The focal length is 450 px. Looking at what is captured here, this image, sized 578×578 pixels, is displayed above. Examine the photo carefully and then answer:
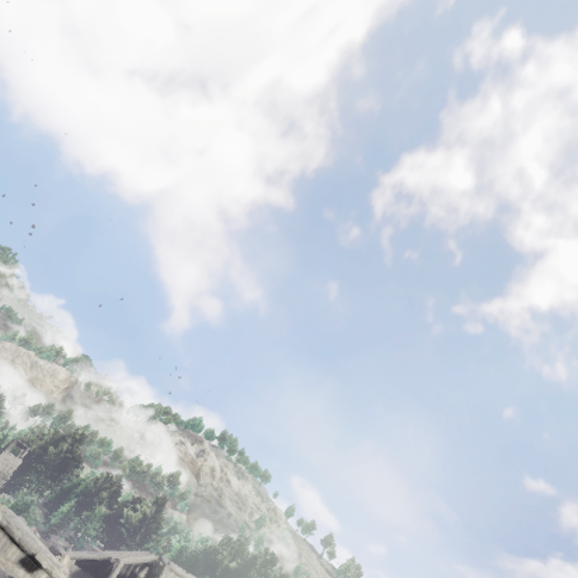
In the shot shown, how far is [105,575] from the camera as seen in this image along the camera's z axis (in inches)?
1103

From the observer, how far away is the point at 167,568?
26639 mm

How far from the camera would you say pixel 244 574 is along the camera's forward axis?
7456 cm

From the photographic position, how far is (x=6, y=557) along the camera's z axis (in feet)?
33.7

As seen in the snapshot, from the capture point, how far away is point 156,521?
210ft

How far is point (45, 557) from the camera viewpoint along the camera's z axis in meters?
10.7

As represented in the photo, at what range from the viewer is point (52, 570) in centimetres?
1065

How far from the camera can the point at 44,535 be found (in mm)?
69209
